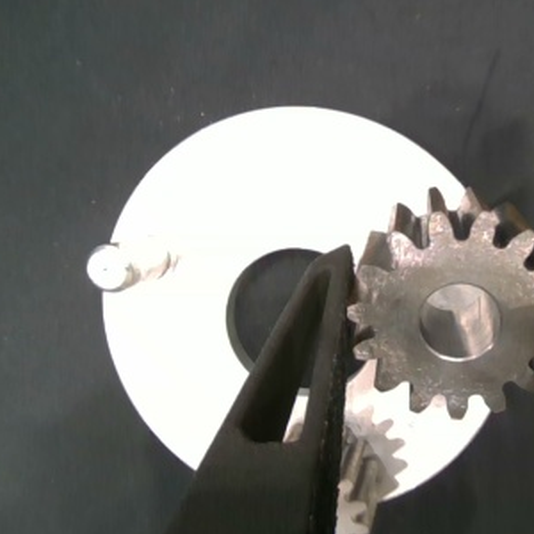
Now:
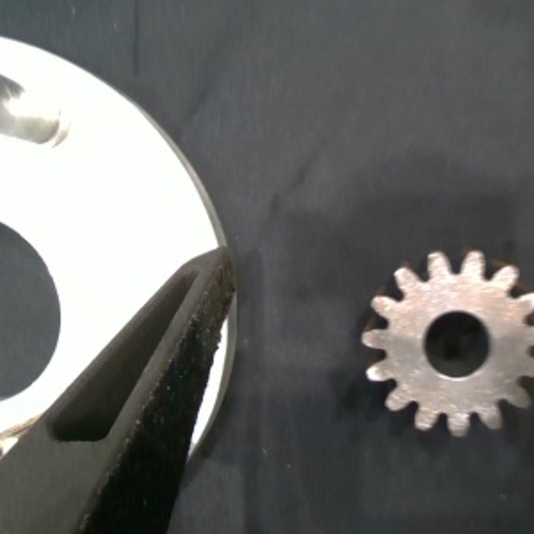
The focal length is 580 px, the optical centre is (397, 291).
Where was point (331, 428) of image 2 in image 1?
[526, 457]
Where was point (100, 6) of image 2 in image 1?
[455, 90]
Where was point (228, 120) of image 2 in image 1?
[527, 209]
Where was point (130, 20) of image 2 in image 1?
[475, 109]
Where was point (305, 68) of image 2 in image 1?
out of view
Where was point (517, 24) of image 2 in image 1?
out of view
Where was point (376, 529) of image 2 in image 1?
out of view
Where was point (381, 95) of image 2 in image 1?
out of view
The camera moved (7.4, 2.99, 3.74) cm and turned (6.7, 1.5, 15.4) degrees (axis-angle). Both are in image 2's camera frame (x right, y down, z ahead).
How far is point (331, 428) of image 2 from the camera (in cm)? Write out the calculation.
In image 1: (526, 457)
Lens distortion: small
Without the rotation = (526, 457) rotated by (-6.7, -1.5, -15.4) degrees = (565, 491)
Disparity in x = 565 - 331 = 234 px
Pixels from centre = 565 - 397 = 168 px
Depth = (focal length × move right - pixels from centre × move ahead) / disparity = (580 × 7.4 - 168 × 3.74) / 234 = (4292 - 628.32) / 234 = 3663.68 / 234 = 15.7 cm
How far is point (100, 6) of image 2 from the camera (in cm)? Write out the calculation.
In image 1: (455, 90)
Lens distortion: small
Without the rotation = (455, 90) rotated by (-6.7, -1.5, -15.4) degrees = (394, 157)
Disparity in x = 394 - 100 = 294 px
Pixels from centre = 394 - 397 = -3 px
Depth = (focal length × move right - pixels from centre × move ahead) / disparity = (580 × 7.4 - (-3) × 3.74) / 294 = (4292 - (-11.22)) / 294 = 4303.22 / 294 = 14.6 cm
